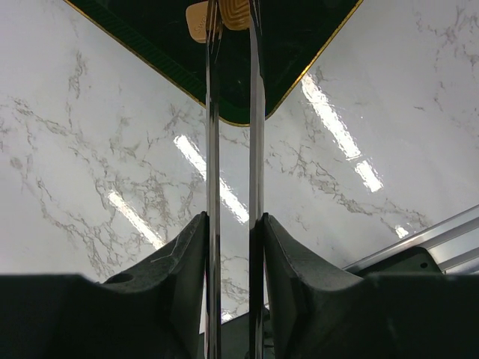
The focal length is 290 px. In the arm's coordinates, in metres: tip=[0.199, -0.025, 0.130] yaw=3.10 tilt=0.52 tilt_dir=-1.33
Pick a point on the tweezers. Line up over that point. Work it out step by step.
Tweezers: pixel (213, 282)
Going straight down, the gripper lands at: (256, 155)
Gap right in the image ~ -0.004 m
Gap up in the image ~ -0.013 m
Image right, in the arm's axes = (cos(yaw), sin(yaw)) = (cos(3.10), sin(3.10)) = (-0.999, 0.042)
Image up, in the arm's axes = (-sin(yaw), cos(yaw)) = (-0.042, -0.999)
Move = gap right * image right + gap up * image up = -0.004 * (-0.999, 0.042) + (-0.013) * (-0.042, -0.999) = (0.005, 0.013) m
Target = tip + move = (0.199, -0.025) + (0.005, 0.013) = (0.204, -0.012) m
Length of the move = sqrt(0.005**2 + 0.013**2) = 0.014 m
Lined up before moving (within 0.02 m)? 0.014 < 0.02, so yes
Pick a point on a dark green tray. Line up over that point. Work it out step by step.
Dark green tray: pixel (150, 28)
Going straight down, the gripper lands at: (256, 155)
Gap right in the image ~ -0.086 m
Gap up in the image ~ 0.103 m
Image right, in the arm's axes = (cos(yaw), sin(yaw)) = (cos(3.10), sin(3.10)) = (-0.999, 0.042)
Image up, in the arm's axes = (-sin(yaw), cos(yaw)) = (-0.042, -0.999)
Move = gap right * image right + gap up * image up = -0.086 * (-0.999, 0.042) + 0.103 * (-0.042, -0.999) = (0.082, -0.107) m
Target = tip + move = (0.199, -0.025) + (0.082, -0.107) = (0.281, -0.132) m
Length of the move = sqrt(0.082**2 + (-0.107)**2) = 0.135 m
Lined up before moving (within 0.02 m)? 0.135 >= 0.02, so no
